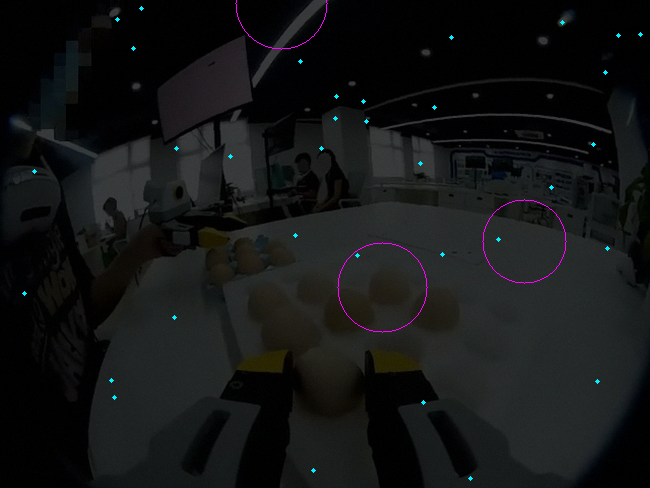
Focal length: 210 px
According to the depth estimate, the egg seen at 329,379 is 3 inches from the camera.
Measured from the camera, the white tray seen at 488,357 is 4 inches away.
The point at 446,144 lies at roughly 231 inches from the camera.
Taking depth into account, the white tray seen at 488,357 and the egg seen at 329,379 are 5 inches apart.
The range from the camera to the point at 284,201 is 88 inches.
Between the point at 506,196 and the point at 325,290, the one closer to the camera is the point at 325,290.
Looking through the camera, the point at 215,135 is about 32 inches away.
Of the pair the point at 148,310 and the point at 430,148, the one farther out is the point at 430,148.
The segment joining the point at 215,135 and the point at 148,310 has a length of 35 inches.
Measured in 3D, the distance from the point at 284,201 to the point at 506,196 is 105 inches.
